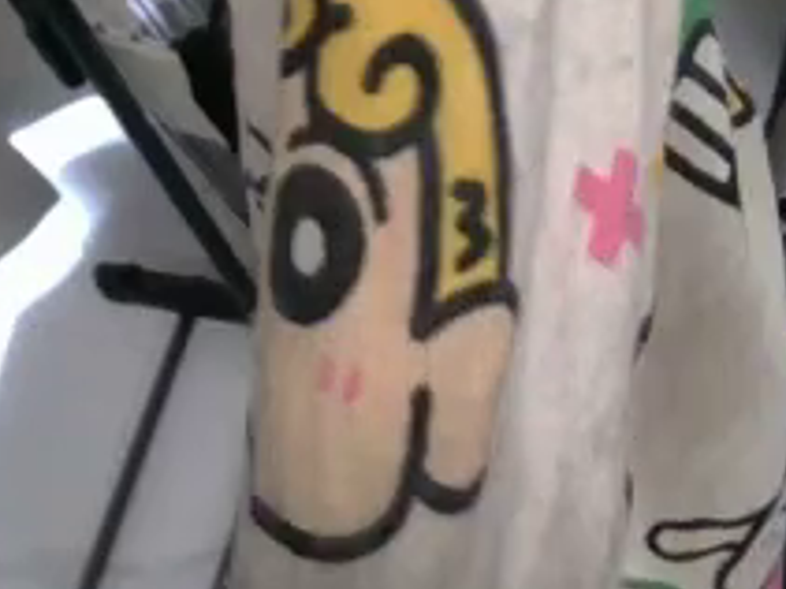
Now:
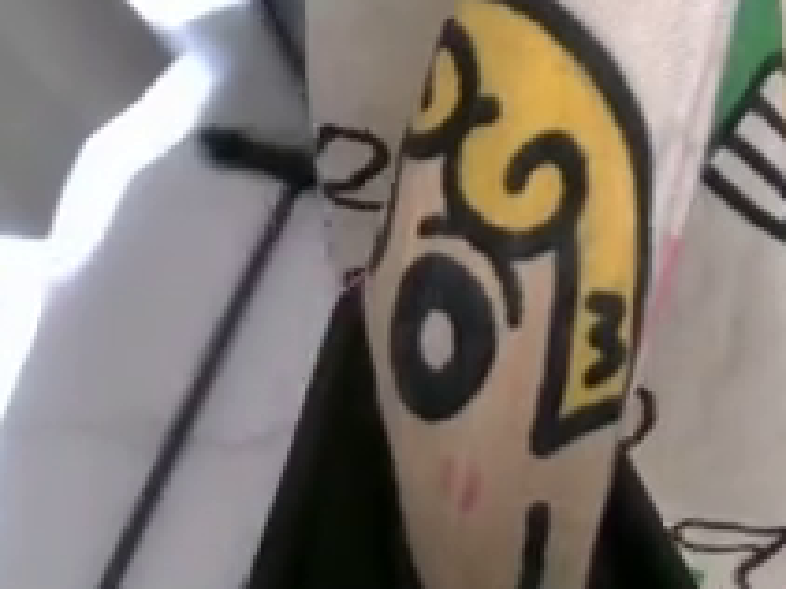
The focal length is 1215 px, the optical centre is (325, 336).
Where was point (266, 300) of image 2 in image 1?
[169, 425]
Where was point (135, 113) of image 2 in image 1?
[20, 253]
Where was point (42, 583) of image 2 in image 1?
out of view
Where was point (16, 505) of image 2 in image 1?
out of view
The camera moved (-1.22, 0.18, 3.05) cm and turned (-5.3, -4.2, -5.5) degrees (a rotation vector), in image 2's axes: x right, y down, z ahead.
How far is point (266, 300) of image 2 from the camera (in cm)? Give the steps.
Same point in image 1: (169, 425)
Lens distortion: small
Without the rotation = (169, 425) rotated by (5.3, 4.2, 5.5) degrees = (257, 301)
Shift in x = 257 - 266 = -9 px, too small to triangulate
Estimated depth ≈ 129.8 cm
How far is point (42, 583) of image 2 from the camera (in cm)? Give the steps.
Same point in image 1: out of view, so can't triangulate
Estimated depth ≈ 123.4 cm
